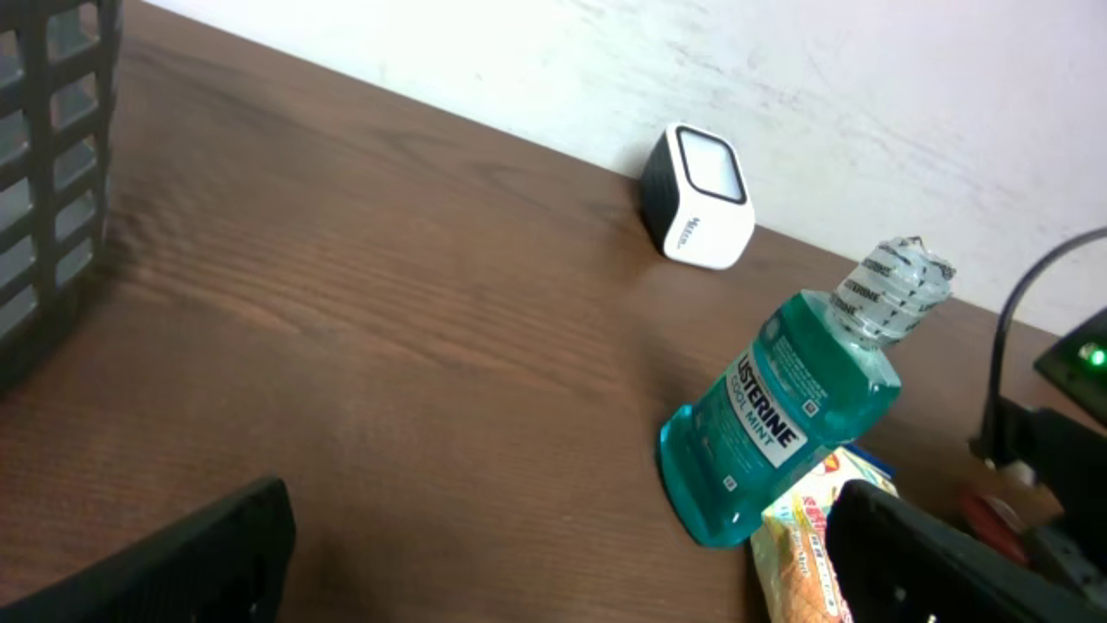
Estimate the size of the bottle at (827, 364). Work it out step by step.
Physical size ≈ 17.7 cm
Opposite edges: (678, 514), (935, 257)
Size in pixels = √((935 − 678)² + (514 − 257)²) = 363 px
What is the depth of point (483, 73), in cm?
55.1
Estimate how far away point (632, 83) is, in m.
0.570
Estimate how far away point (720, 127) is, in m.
0.606
